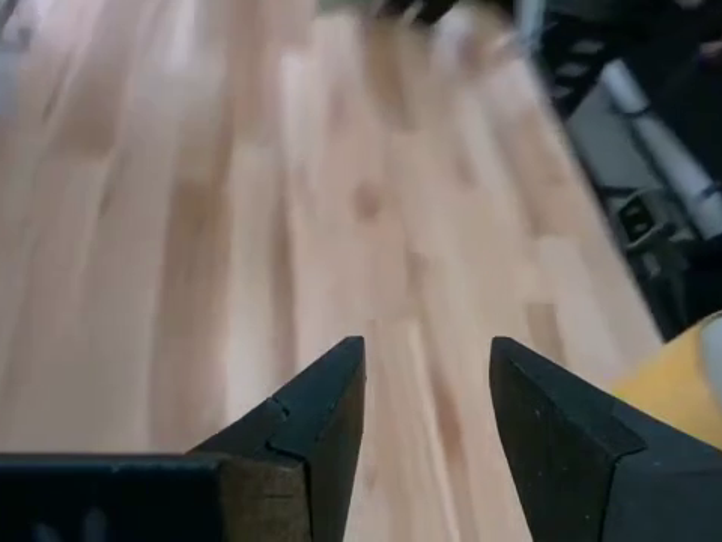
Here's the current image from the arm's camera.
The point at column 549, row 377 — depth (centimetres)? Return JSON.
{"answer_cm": 8.2}
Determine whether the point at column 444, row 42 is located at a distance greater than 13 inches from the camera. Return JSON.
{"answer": true}
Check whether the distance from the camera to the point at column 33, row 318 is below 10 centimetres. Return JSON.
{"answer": false}
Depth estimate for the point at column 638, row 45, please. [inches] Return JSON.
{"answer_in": 30.1}
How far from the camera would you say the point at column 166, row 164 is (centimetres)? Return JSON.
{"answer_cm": 38.0}
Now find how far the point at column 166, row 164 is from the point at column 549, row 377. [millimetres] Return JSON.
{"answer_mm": 362}
